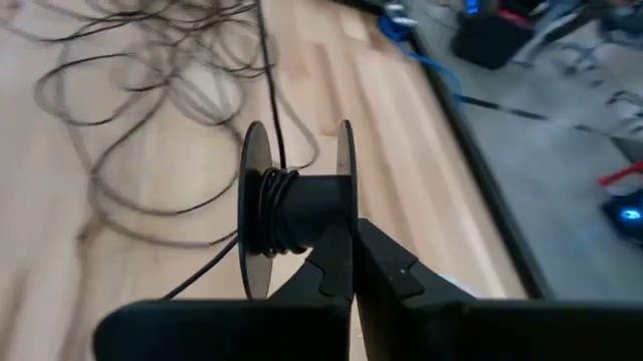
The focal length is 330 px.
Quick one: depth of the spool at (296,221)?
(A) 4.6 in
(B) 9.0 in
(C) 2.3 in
A

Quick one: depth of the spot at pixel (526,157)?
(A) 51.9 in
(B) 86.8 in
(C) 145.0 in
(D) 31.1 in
B

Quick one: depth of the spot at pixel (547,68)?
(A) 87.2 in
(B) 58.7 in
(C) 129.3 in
C

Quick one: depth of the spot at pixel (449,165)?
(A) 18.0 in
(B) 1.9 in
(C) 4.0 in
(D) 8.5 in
A

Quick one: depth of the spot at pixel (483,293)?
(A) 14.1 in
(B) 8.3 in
A

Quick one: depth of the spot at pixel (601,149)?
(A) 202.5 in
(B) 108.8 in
B

